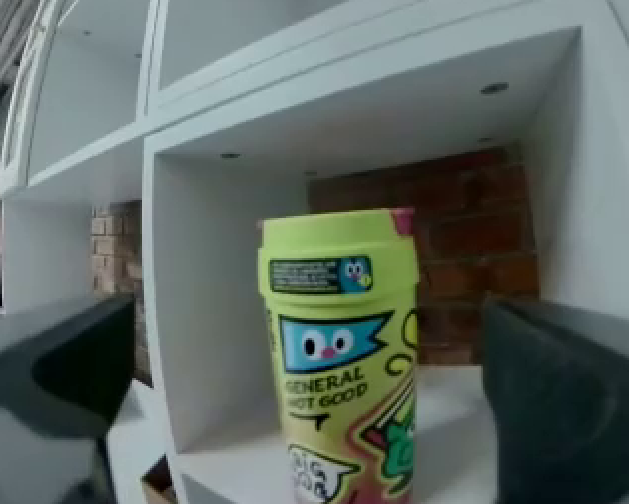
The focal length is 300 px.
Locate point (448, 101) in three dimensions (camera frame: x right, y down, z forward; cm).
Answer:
(7.7, -8.0, 14.7)

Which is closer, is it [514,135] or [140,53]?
[514,135]

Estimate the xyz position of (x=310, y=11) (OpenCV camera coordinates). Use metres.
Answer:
(-0.001, -0.370, 0.370)

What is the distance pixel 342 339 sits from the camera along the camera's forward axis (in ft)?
0.44

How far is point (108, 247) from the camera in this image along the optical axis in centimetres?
82.3

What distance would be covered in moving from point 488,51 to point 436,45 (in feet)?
0.07

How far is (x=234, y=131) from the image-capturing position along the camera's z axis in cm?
16.9

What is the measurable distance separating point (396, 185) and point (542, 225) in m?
0.22

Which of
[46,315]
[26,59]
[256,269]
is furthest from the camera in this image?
[26,59]

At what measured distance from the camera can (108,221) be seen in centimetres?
81.5

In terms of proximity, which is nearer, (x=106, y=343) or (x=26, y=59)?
(x=106, y=343)

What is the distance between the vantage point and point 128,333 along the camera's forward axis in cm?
9.7

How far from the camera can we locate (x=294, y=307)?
5.43 inches

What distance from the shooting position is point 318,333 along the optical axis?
0.14 meters

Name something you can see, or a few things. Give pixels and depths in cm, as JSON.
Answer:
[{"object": "cup", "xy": [342, 365], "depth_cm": 13.6}]

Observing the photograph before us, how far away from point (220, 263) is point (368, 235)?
0.546 feet

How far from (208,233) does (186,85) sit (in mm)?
123

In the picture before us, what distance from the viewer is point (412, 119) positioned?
0.17 metres
